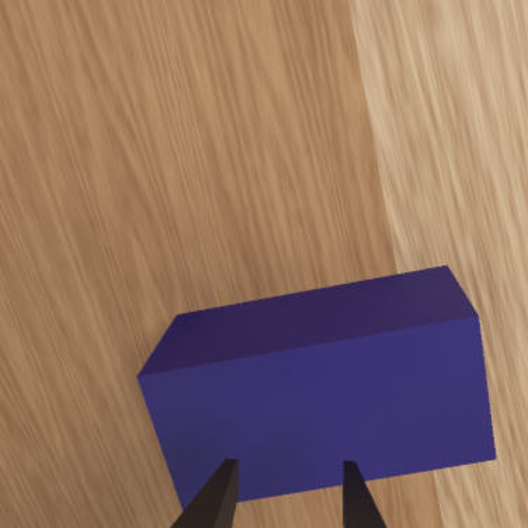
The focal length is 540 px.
the block at (x=323, y=386) along-axis offset from the gripper tips (metres) = 0.035
vertical error from the gripper's centerline to the block at (x=323, y=386), wrist view (metres; count down as positive) = -0.003
the block at (x=323, y=386) lateral offset relative to the gripper (metres; count right as positive) = +0.007
range to the surface at (x=79, y=7) from gripper tips (metres) = 0.159
the surface at (x=464, y=409) lateral displacement relative to the gripper (metres; use signs: + is right) = +0.052
remaining end effector advance to the surface at (x=464, y=409) (metres) = 0.036
